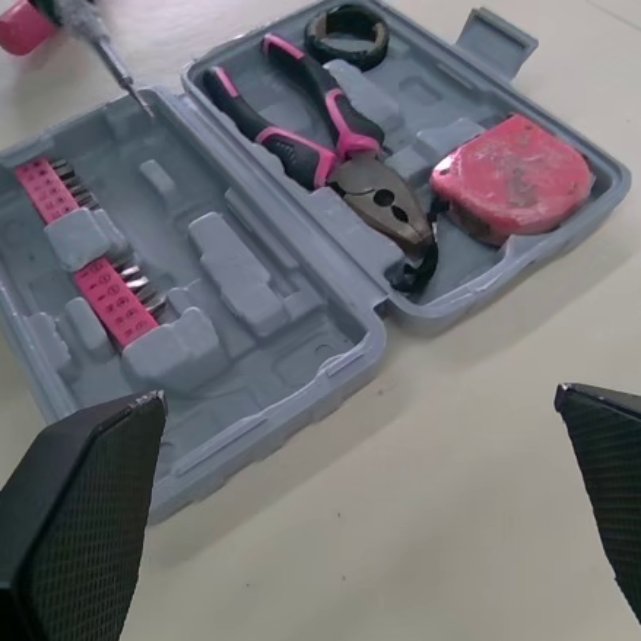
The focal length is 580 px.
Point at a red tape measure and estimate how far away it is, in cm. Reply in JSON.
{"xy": [510, 174], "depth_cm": 24.0}
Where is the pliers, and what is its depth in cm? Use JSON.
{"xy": [381, 197], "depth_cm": 25.0}
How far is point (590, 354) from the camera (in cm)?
22.2
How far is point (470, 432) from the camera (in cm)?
21.0
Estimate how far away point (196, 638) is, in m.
0.181
